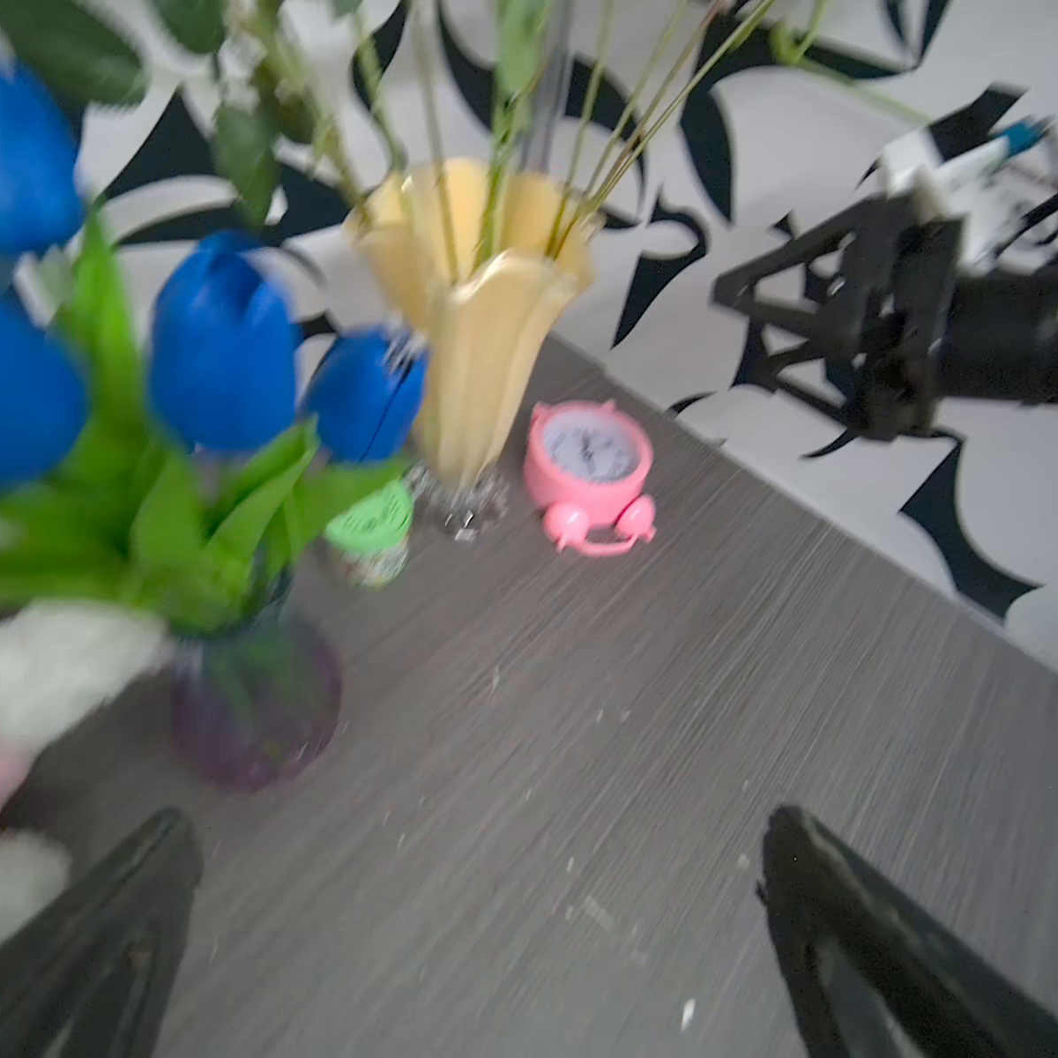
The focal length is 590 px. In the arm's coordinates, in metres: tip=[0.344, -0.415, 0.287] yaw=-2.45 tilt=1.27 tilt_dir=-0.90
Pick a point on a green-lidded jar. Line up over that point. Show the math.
Green-lidded jar: pixel (367, 538)
Where the gripper would land: (419, 1051)
Offset right in the picture ~ -0.052 m
Offset up in the picture ~ 0.244 m
Picture right, in the arm's axes = (cos(yaw), sin(yaw)) = (cos(-2.45), sin(-2.45)) = (-0.770, -0.638)
Picture up, in the arm's axes = (-sin(yaw), cos(yaw)) = (0.638, -0.770)
Move = offset right * picture right + offset up * picture up = -0.052 * (-0.770, -0.638) + 0.244 * (0.638, -0.770) = (0.196, -0.155) m
New position = tip + move = (0.344, -0.415) + (0.196, -0.155) = (0.540, -0.570) m
Distance to move = sqrt(0.196**2 + (-0.155)**2) = 0.250 m
Lined up before the move (within 0.02 m)? 0.250 >= 0.02, so no
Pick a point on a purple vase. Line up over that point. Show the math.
Purple vase: pixel (249, 681)
Where the gripper would land: (419, 1051)
Offset right in the picture ~ -0.092 m
Offset up in the picture ~ 0.116 m
Picture right, in the arm's axes = (cos(yaw), sin(yaw)) = (cos(-2.45), sin(-2.45)) = (-0.770, -0.638)
Picture up, in the arm's axes = (-sin(yaw), cos(yaw)) = (0.638, -0.770)
Move = offset right * picture right + offset up * picture up = -0.092 * (-0.770, -0.638) + 0.116 * (0.638, -0.770) = (0.145, -0.031) m
New position = tip + move = (0.344, -0.415) + (0.145, -0.031) = (0.489, -0.446) m
Distance to move = sqrt(0.145**2 + (-0.031)**2) = 0.148 m
Lined up before the move (within 0.02 m)? 0.148 >= 0.02, so no
